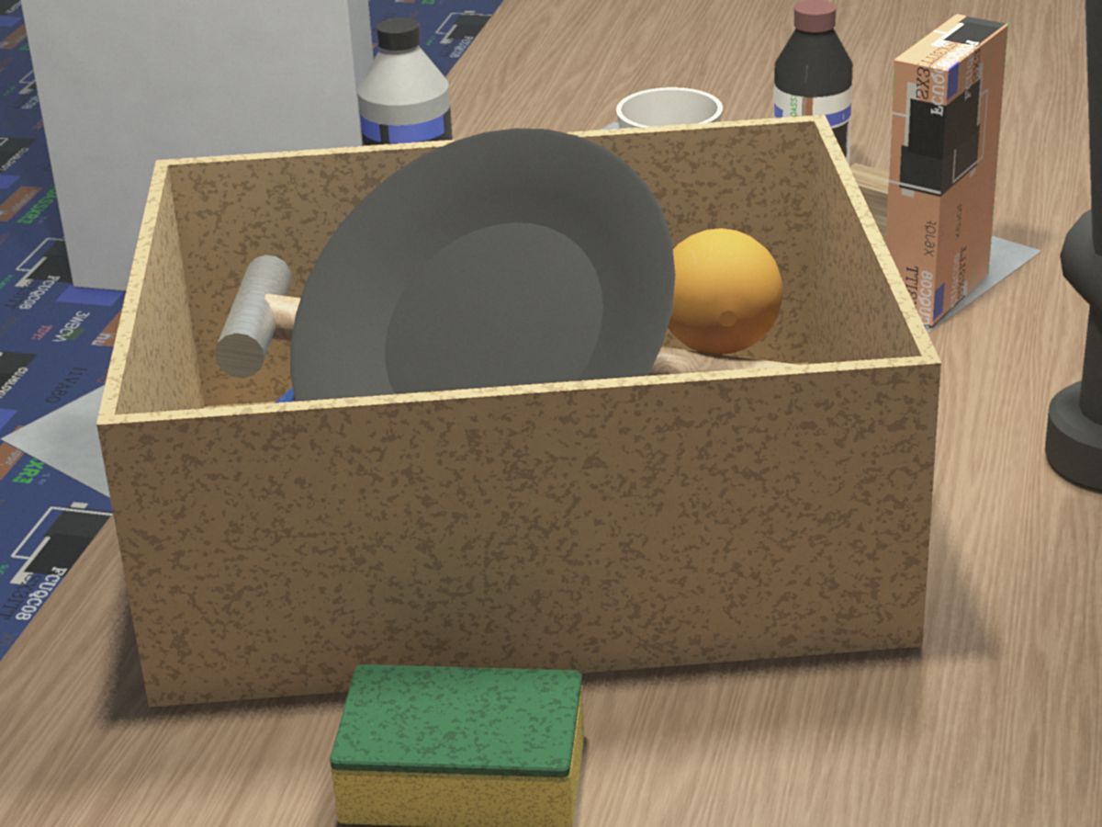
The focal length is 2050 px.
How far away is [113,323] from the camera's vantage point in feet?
8.81

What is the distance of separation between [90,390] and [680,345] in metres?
1.41

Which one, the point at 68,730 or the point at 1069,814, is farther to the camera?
the point at 68,730

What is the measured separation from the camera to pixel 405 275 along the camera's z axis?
1.14 metres

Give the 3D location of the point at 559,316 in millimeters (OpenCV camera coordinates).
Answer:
(5, -52, 1091)

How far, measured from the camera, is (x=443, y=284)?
44.51 inches

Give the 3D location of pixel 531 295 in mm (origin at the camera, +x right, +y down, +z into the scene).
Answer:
(-11, -64, 1104)

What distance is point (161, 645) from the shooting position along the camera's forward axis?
40.42 inches

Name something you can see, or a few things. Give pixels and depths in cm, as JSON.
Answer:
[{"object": "sponge", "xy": [459, 747], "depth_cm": 95.0}, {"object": "box", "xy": [945, 161], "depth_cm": 128.7}]

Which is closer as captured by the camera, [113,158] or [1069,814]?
[1069,814]

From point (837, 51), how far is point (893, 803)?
670mm

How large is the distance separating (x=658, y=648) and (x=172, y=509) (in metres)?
0.26

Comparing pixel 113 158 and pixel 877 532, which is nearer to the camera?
pixel 877 532

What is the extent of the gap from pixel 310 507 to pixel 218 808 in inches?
5.92

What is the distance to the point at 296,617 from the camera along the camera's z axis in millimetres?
1024

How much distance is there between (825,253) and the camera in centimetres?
121.9

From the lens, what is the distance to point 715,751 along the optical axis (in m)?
1.00

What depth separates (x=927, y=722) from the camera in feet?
3.32
